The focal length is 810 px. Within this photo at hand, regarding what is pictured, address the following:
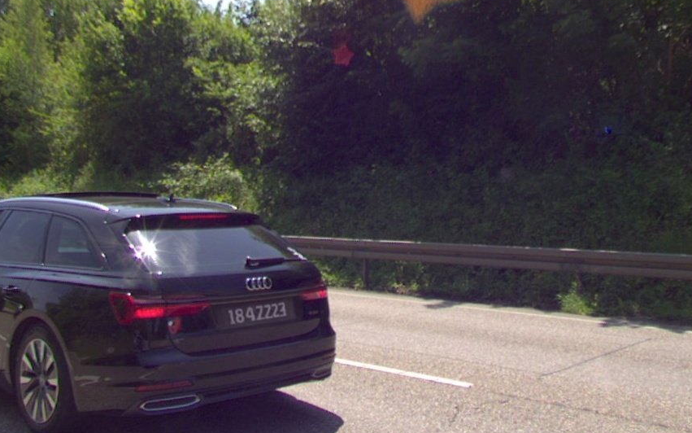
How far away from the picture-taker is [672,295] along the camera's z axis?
11180mm

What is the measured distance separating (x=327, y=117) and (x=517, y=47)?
5965 mm

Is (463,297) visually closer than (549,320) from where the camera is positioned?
No

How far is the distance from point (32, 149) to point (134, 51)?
8774 mm

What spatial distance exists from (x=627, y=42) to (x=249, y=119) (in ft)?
37.1

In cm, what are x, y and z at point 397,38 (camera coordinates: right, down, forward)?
(111, -369, 1722)

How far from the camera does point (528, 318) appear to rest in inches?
412

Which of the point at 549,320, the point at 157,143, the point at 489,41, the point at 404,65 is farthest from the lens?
the point at 157,143

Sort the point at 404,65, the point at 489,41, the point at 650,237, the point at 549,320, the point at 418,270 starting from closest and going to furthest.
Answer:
the point at 549,320, the point at 650,237, the point at 418,270, the point at 489,41, the point at 404,65

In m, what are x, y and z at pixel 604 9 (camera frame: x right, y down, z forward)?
(4.42, -3.44, 13.69)

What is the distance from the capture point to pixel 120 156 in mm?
27033

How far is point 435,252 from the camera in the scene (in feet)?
42.0

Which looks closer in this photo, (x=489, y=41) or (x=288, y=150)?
(x=489, y=41)

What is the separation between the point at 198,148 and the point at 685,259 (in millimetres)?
15331

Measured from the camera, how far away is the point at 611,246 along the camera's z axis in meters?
12.6

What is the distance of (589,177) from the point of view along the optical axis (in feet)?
45.3

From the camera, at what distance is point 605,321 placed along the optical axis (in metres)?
10.5

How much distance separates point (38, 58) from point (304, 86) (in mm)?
18343

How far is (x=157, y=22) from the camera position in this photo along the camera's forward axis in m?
24.5

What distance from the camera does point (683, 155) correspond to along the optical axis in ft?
43.3

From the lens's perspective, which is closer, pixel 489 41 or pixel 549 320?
pixel 549 320

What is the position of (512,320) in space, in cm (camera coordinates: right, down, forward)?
(214, 128, 1045)

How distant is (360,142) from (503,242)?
18.9ft
